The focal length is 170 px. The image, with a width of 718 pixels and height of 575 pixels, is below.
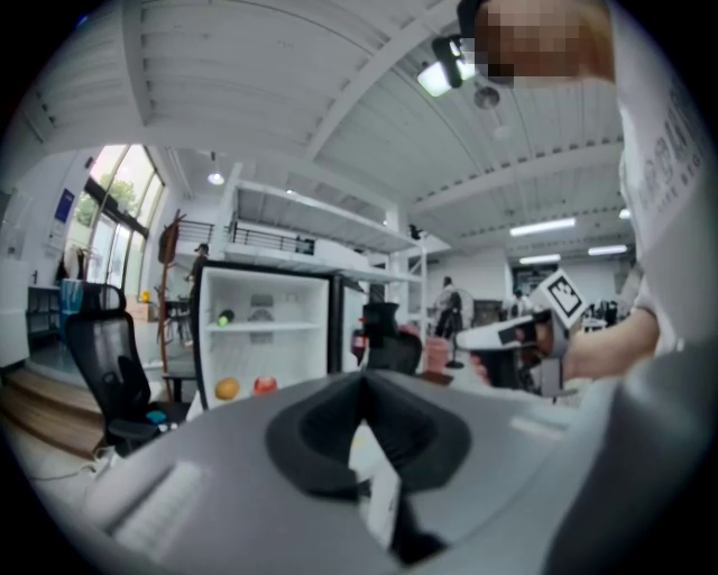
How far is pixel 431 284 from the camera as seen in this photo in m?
5.19

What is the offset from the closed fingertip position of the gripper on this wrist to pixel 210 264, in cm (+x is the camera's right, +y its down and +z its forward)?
(-39.9, -11.4, 24.5)

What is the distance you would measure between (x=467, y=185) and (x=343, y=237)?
75.32 inches

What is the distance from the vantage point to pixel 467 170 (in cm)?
176.0

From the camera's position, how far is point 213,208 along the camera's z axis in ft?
11.06

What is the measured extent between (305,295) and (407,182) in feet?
7.82

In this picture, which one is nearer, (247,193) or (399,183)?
(247,193)

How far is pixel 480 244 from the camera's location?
3.62 m

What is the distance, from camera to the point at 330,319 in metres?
0.56

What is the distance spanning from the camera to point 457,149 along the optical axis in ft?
4.85

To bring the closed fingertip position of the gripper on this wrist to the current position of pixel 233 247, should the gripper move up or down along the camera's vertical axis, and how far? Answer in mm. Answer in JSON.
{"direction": "up", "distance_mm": 292}

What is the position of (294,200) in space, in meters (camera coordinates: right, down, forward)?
(-0.446, -0.591, 1.031)

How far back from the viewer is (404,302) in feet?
7.71

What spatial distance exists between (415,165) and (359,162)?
0.72 metres

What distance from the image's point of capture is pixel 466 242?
3.70m

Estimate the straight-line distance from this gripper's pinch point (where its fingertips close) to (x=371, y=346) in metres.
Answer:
0.72

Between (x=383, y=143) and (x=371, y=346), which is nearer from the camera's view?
(x=371, y=346)

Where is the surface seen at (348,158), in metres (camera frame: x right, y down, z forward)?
(-0.150, -1.605, 1.809)

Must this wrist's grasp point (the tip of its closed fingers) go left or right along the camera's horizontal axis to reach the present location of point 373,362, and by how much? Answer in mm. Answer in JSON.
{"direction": "right", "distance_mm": 52}

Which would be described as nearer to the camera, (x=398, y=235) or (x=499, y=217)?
(x=398, y=235)

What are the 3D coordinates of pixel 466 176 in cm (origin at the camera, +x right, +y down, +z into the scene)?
(147.7, -155.0, 189.1)

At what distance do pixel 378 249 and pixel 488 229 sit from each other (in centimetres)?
302.4

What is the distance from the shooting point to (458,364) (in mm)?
2554

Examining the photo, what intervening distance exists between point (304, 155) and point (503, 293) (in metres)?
5.11

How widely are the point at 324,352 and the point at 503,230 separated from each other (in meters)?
4.40

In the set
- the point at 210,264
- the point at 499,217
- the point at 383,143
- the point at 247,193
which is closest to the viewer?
the point at 210,264

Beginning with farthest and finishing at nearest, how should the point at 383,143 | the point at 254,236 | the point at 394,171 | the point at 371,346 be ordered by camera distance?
the point at 254,236 → the point at 394,171 → the point at 383,143 → the point at 371,346
